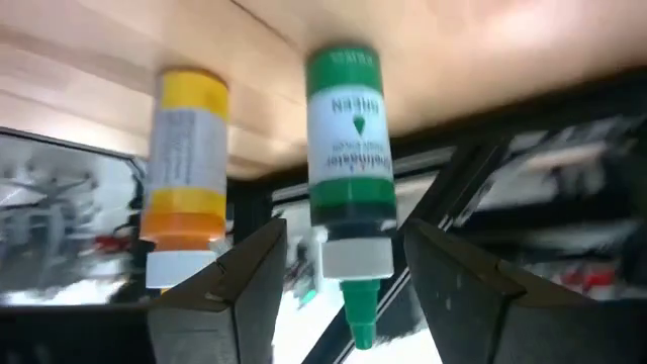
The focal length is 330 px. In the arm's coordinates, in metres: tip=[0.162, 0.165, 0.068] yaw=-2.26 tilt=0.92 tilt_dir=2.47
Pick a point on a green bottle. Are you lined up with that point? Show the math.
Green bottle: pixel (348, 173)
Where the gripper would land, going straight down: (343, 33)
Offset right in the picture ≈ 0.000 m
Offset up in the picture ≈ -0.009 m
Picture right, in the arm's axes = (cos(yaw), sin(yaw)) = (cos(-2.26), sin(-2.26)) = (-0.636, -0.772)
Picture up, in the arm's axes = (-sin(yaw), cos(yaw)) = (0.772, -0.636)
Move = offset right × picture right + offset up × picture up = 0.000 × (-0.636, -0.772) + (-0.009) × (0.772, -0.636) = (-0.007, 0.006) m
Target = tip + move = (0.162, 0.165) + (-0.007, 0.006) = (0.155, 0.171) m
Length of the move = √((-0.007)² + 0.006²) = 0.009 m
Lined up (within 0.02 m)? 0.009 < 0.02, so yes
